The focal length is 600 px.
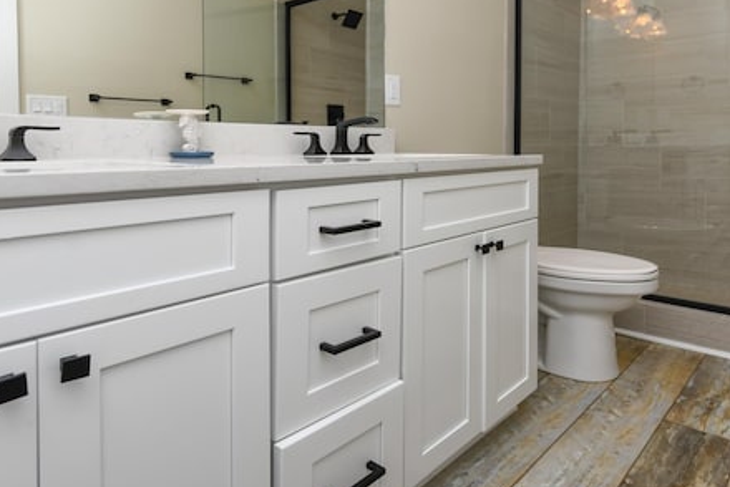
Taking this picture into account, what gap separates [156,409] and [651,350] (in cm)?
234

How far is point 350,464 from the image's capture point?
1.18m

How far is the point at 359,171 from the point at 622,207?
2.39 m

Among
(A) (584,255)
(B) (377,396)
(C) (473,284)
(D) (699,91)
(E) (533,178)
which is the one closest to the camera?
(B) (377,396)

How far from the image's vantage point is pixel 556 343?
7.63 feet

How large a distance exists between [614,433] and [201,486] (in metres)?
1.41

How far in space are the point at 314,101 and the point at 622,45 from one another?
198 centimetres

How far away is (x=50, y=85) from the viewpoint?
3.97ft

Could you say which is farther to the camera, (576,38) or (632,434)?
(576,38)

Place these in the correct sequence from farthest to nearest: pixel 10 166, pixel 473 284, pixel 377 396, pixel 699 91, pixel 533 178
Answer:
pixel 699 91
pixel 533 178
pixel 473 284
pixel 377 396
pixel 10 166

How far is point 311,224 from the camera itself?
1.04m

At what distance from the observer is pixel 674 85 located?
2970mm

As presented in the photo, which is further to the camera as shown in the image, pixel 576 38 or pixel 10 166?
pixel 576 38

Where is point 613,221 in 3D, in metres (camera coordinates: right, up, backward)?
(1.25, 0.12, -3.18)

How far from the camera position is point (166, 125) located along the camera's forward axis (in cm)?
142

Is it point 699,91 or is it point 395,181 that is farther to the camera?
point 699,91

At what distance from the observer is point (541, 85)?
3010 mm

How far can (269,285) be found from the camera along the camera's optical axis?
97 centimetres

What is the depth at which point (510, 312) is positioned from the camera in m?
1.71

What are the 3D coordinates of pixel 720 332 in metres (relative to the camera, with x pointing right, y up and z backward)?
(1.43, -0.36, -2.59)

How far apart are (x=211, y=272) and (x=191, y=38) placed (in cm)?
83

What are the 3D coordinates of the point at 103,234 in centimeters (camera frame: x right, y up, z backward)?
(-33, 1, -74)

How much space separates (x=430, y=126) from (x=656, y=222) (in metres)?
1.39
